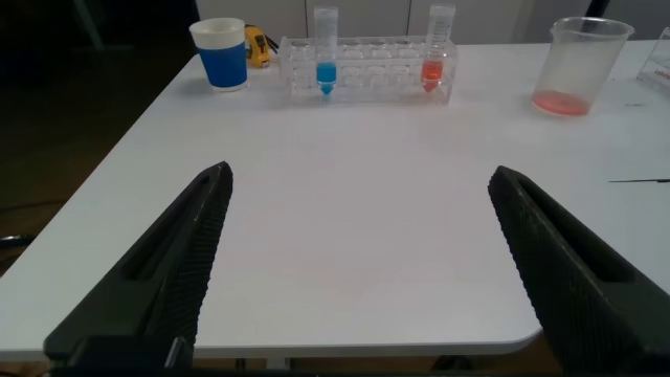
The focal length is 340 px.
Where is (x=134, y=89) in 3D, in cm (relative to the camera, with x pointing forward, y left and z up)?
(232.9, 134.6, 67.8)

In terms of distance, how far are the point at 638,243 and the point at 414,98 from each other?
0.301 metres

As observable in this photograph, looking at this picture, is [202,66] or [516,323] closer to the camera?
[516,323]

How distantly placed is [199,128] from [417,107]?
29.7 cm

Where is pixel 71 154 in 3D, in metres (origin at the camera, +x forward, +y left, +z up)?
(1.768, 1.355, 0.174)

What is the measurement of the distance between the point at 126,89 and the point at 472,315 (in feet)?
8.834

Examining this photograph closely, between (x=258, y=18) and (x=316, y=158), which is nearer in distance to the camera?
(x=316, y=158)

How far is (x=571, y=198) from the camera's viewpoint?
32.6cm

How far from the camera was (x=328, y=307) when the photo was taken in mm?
245

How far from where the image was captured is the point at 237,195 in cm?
34.1

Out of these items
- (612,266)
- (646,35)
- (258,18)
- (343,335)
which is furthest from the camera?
(646,35)

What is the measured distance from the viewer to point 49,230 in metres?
0.311

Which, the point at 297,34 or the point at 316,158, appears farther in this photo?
the point at 297,34

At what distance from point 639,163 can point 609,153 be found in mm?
28

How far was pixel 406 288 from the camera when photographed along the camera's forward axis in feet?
0.837

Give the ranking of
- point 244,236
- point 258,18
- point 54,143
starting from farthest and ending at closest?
point 54,143 > point 258,18 > point 244,236

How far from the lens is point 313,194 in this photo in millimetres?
340

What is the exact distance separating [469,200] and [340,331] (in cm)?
18.2

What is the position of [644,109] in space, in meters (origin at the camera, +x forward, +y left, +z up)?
(0.454, -0.427, 0.106)

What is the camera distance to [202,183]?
0.102m

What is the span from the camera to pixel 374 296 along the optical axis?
0.821ft

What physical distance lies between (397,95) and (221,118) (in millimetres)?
248

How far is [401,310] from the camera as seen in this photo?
241mm
